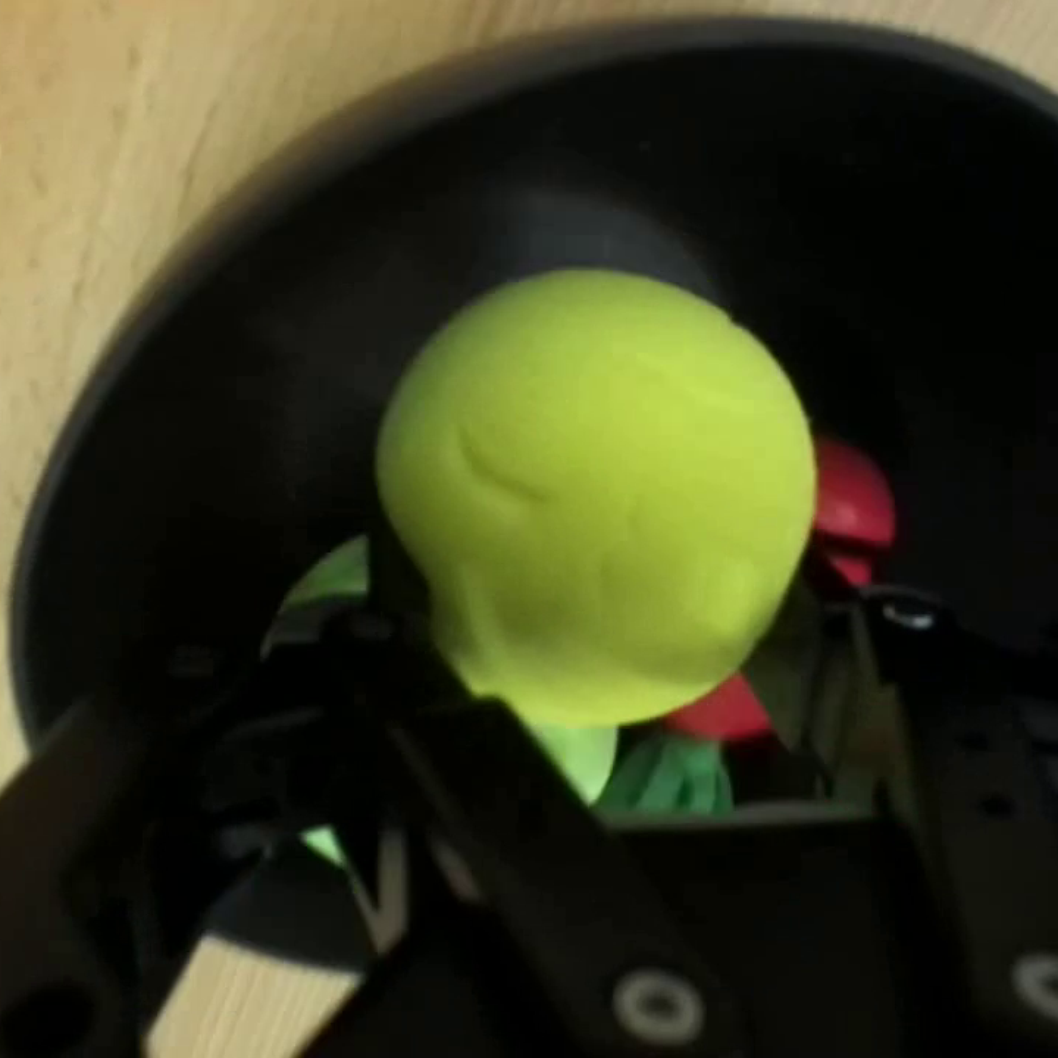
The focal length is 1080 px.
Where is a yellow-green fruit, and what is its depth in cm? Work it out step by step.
Pixel: (597, 441)
Edge pixels: (519, 281), (693, 699)
Size in pixels = sqrt((693 - 519)^2 + (699 - 281)^2) = 453 px
Physical size: about 5.9 cm
Distance = focal length * physical size / size in pixels = 1080 * 5.9 / 453 = 14.1 cm
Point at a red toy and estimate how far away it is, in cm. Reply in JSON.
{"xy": [854, 492], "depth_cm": 19.3}
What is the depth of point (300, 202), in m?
0.12
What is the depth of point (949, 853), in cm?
7.9
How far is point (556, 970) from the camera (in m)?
0.07
